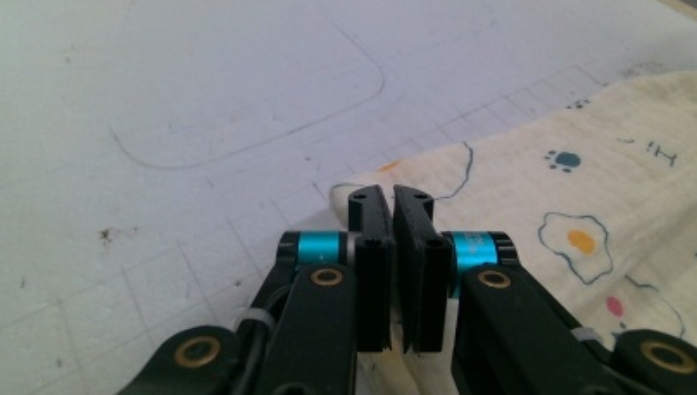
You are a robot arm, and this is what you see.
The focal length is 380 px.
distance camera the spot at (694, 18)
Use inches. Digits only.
13.9
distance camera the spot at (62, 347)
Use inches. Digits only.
4.5
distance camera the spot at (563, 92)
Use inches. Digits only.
9.4
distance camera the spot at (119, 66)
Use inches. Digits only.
7.5
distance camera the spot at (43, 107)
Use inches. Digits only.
6.6
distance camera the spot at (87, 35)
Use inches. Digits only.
8.0
